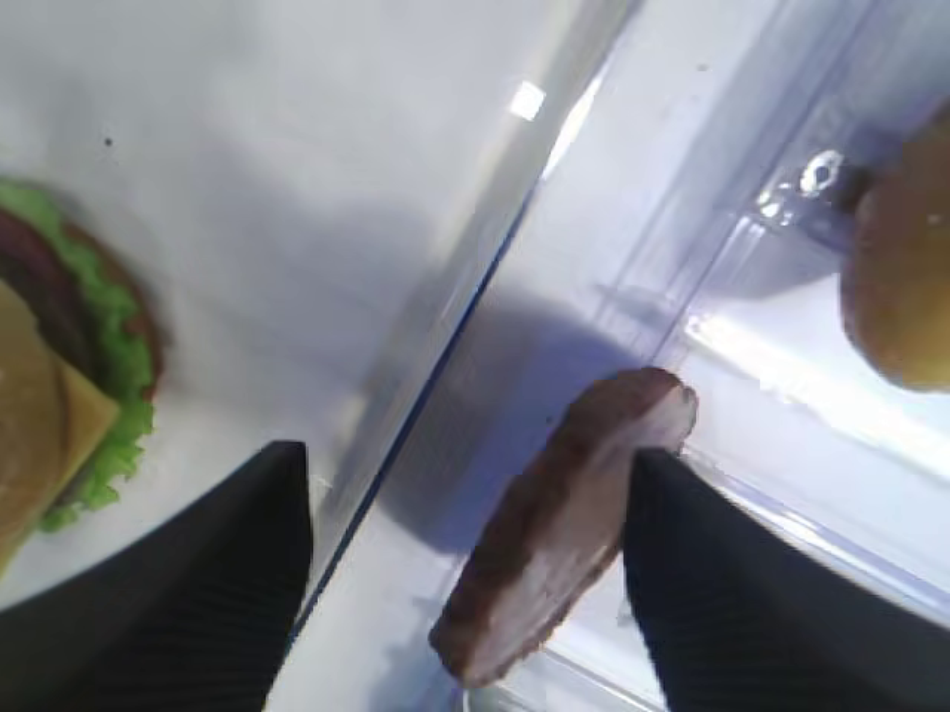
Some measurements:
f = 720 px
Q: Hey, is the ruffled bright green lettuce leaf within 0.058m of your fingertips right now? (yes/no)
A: no
